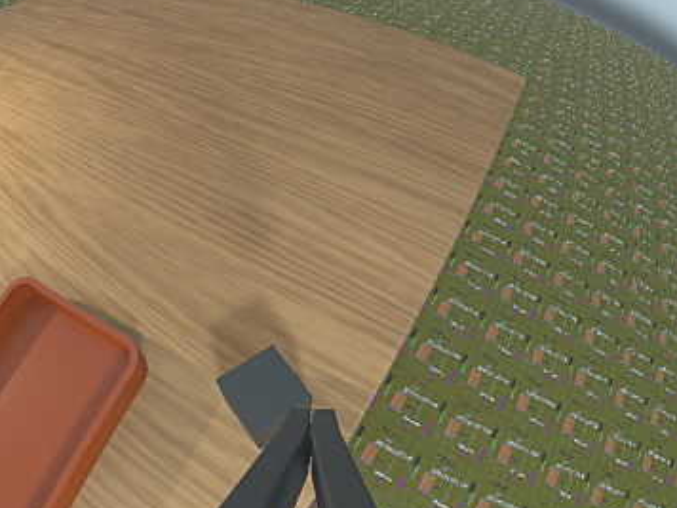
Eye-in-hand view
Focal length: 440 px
Length of the straight line joining the tray at (x=21, y=425) and the block at (x=263, y=394), in cm? Round it. Don't use digits.
Answer: twenty-one centimetres
Which sits further from the lens, the block at (x=263, y=394) or the point at (x=558, y=130)?
Answer: the point at (x=558, y=130)
How far is the tray at (x=21, y=425) from me, looking through this camera, in cm? Round it. Don't use digits.
Answer: twenty-seven centimetres
